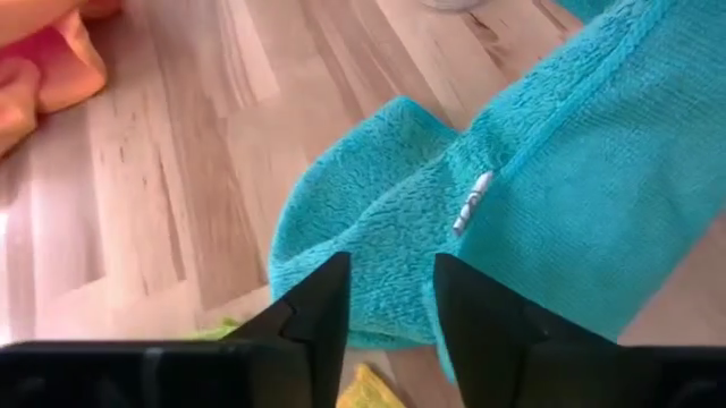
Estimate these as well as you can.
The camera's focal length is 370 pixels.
How far to the side of the end effector does the yellow towel at pixel (374, 390) lie in mm? No need to be exact.
Answer: left by 6mm
does the orange towel at pixel (51, 64) fall within 600mm of gripper tips
Options: Yes | No
Answer: Yes
How far in the gripper's pointing direction does the yellow towel at pixel (374, 390) lie beyond the fingertips?
Options: 10mm | 5mm | 19mm | 38mm
Answer: 38mm
